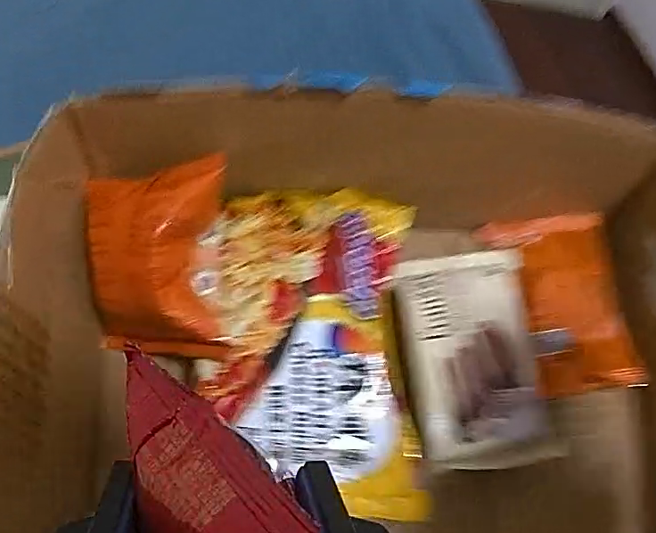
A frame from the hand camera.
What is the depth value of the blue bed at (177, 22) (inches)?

34.5 inches.

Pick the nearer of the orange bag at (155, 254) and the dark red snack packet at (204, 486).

The dark red snack packet.

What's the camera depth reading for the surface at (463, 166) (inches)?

11.2 inches.

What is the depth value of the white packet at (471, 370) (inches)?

10.3 inches.

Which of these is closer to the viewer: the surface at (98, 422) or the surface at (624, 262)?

The surface at (98, 422).

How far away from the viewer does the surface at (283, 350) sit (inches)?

9.5 inches.

